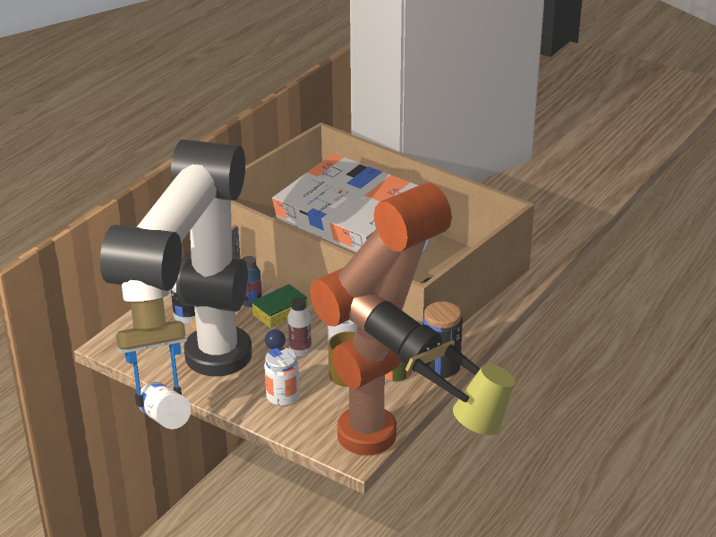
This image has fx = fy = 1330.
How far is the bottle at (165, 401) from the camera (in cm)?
220.4
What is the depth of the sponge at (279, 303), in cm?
300.3
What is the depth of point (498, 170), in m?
3.308
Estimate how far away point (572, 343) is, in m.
4.157
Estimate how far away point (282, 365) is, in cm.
252.6
